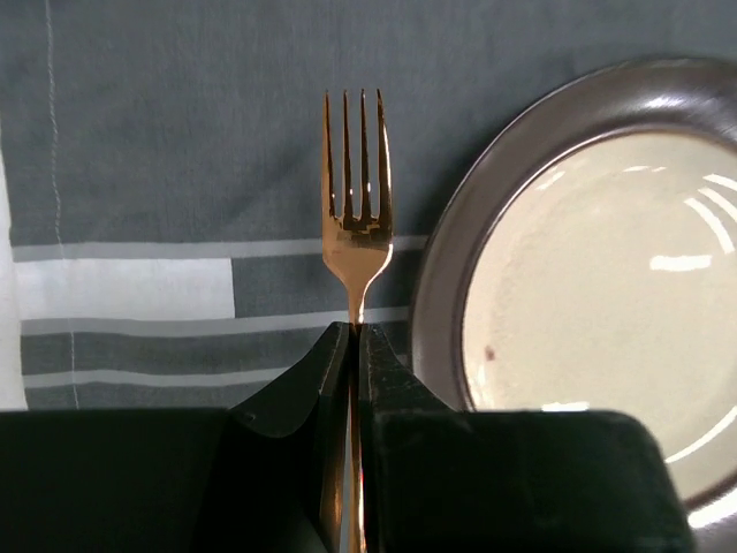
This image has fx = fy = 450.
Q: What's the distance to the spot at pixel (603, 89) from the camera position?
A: Around 177 mm
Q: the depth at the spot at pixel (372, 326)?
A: Around 138 mm
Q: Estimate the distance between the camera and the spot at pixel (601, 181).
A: Around 196 mm
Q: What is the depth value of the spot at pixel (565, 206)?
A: Around 196 mm
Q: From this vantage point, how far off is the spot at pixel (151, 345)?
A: Around 183 mm
